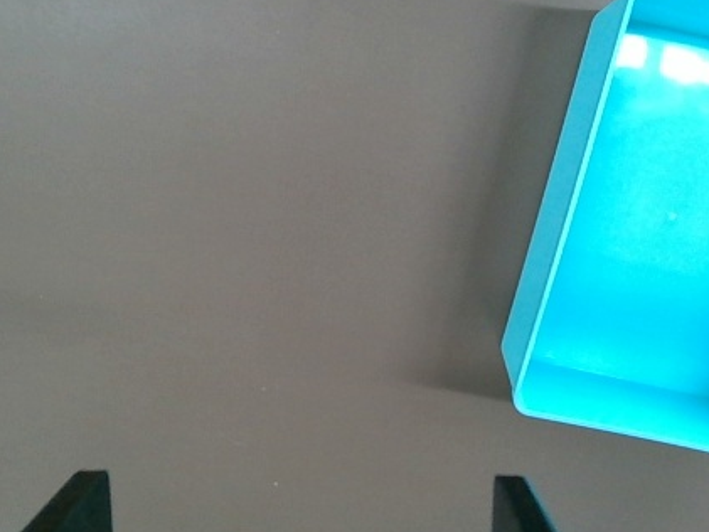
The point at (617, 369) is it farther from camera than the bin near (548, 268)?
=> yes
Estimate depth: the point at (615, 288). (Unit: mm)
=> 569 mm
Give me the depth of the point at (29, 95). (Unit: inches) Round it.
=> 21 in
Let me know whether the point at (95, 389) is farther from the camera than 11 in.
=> yes
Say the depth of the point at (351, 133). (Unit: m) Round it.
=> 0.54 m
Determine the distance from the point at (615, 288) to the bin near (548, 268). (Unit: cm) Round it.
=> 16 cm
